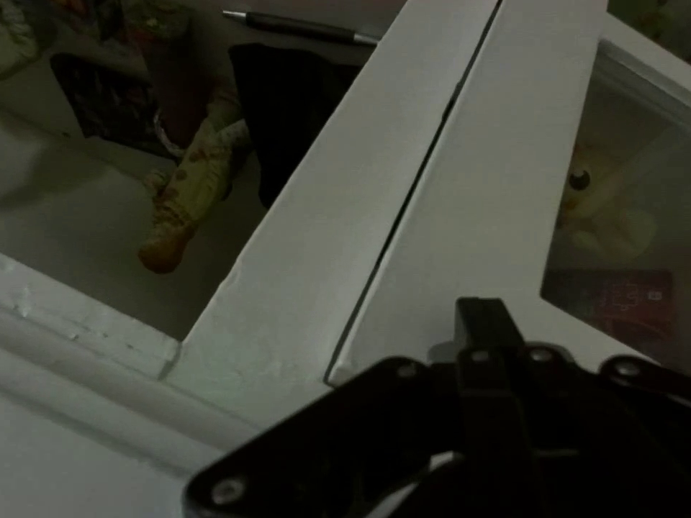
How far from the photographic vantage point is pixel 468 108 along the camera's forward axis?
24.0 centimetres

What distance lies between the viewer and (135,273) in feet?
2.062

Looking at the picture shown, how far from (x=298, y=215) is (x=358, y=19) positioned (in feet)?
0.788

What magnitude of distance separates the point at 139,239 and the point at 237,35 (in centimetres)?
30.6

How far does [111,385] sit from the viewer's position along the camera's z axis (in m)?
0.156

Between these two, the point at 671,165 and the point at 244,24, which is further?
the point at 244,24

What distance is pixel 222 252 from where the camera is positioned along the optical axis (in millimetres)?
657

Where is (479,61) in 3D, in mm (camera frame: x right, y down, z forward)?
(67, -98, 258)

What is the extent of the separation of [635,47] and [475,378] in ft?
0.910

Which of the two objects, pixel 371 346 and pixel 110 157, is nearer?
pixel 371 346

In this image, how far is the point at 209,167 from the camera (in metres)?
0.437

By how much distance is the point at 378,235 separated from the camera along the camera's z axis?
206 mm

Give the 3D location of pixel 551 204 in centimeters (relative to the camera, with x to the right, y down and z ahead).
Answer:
(8.9, -2.4, 22.2)

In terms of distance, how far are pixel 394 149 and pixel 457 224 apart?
47mm

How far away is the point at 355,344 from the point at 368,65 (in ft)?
0.470

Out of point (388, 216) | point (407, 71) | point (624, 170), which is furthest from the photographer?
point (624, 170)

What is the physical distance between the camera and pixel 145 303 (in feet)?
2.016

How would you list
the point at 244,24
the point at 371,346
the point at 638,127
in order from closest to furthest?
the point at 371,346, the point at 638,127, the point at 244,24

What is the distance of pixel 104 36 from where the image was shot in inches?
18.60

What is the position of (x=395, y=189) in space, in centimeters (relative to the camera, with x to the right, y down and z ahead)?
(2.1, -2.9, 21.9)

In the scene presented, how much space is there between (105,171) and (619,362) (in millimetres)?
676

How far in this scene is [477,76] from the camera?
9.90 inches

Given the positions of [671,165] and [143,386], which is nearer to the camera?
[143,386]
